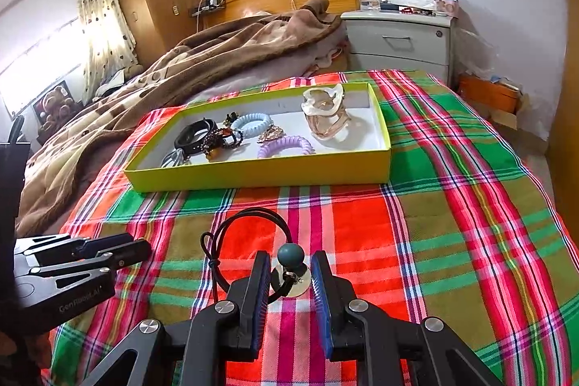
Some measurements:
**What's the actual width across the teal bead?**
Around 1.3 cm.

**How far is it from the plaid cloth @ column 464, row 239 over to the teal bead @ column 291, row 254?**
Around 12.6 cm.

